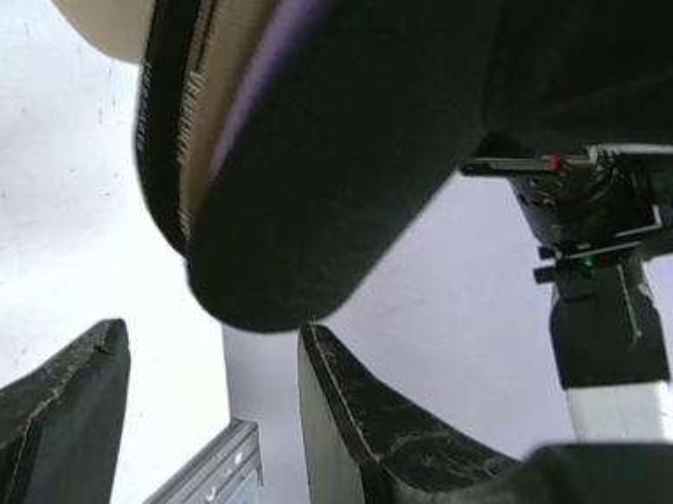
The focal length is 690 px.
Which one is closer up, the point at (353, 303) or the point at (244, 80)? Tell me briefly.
The point at (244, 80) is the nearer one.

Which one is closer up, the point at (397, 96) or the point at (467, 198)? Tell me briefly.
The point at (397, 96) is the nearer one.

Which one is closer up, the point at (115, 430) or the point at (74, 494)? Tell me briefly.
The point at (74, 494) is the nearer one.

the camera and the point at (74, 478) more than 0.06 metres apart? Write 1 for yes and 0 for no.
1

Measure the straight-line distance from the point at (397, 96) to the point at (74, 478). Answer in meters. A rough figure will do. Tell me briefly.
About 0.08 metres apart.

